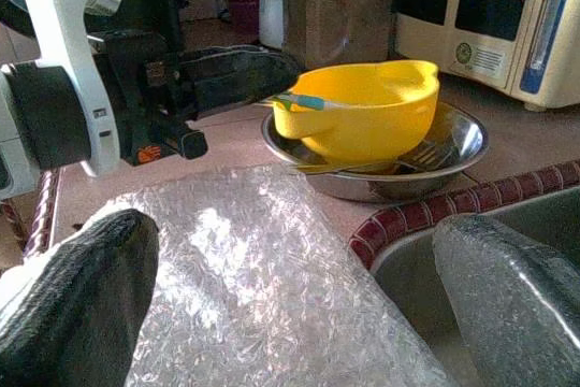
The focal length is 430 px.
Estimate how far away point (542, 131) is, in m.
0.36
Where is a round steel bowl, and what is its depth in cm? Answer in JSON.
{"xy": [455, 126], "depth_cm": 32.1}
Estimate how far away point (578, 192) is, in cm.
31.6
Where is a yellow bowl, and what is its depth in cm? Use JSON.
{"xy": [393, 94], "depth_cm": 33.6}
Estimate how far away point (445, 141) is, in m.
0.32
